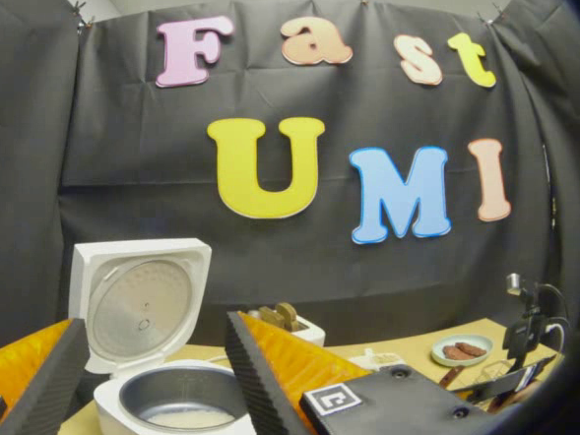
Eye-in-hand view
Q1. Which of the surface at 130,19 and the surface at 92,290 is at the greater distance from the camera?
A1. the surface at 130,19

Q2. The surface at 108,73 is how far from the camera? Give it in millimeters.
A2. 918 mm

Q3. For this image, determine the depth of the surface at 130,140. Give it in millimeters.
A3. 896 mm

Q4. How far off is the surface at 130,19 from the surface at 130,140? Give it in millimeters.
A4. 676 mm

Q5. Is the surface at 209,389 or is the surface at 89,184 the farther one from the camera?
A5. the surface at 89,184

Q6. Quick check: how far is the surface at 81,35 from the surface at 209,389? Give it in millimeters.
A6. 1526 mm

